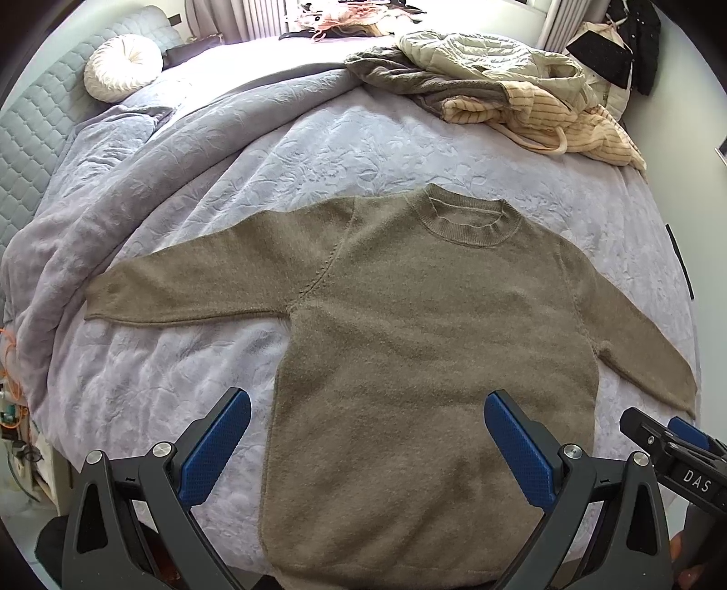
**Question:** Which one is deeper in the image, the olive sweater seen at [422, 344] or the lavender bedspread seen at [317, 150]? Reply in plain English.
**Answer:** The lavender bedspread is more distant.

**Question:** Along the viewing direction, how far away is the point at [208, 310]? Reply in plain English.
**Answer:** Close to 322 mm.

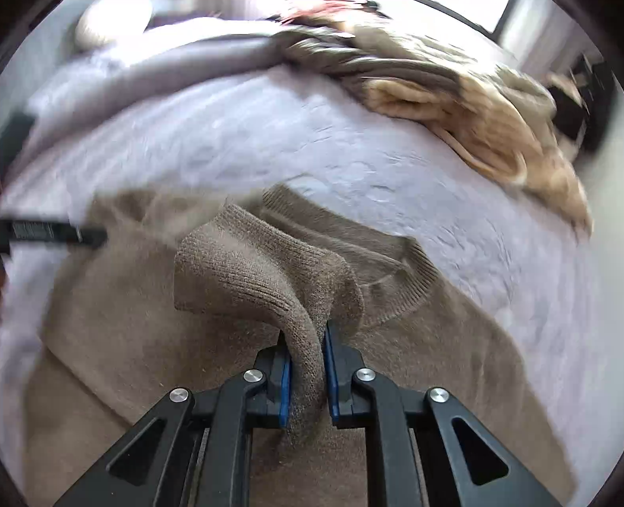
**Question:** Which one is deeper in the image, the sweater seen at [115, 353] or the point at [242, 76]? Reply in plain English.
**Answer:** The point at [242, 76] is more distant.

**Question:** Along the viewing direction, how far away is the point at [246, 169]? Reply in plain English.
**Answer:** Close to 208 mm.

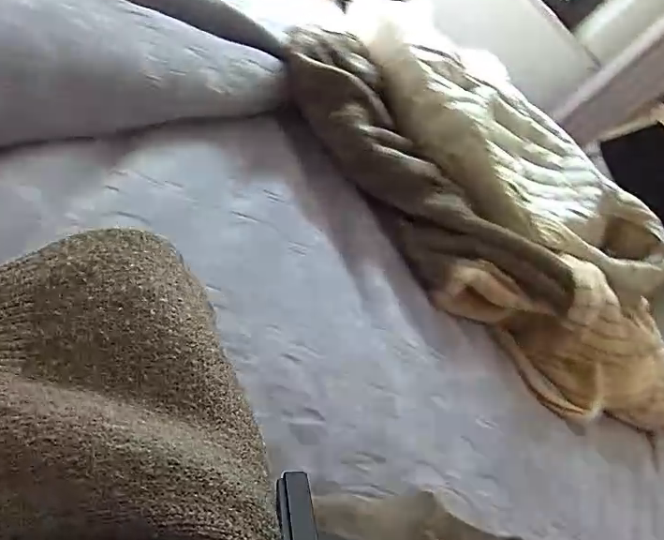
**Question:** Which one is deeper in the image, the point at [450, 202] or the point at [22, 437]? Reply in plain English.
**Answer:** The point at [450, 202] is more distant.

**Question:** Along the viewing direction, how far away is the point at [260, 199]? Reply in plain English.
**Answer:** Close to 461 mm.

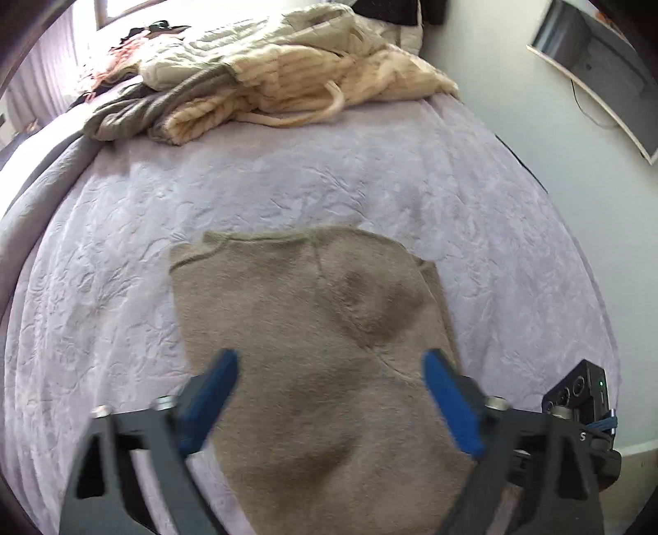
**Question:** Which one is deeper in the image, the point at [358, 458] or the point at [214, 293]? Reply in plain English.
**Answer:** The point at [214, 293] is more distant.

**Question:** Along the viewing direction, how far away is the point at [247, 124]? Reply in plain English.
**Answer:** Close to 358 mm.

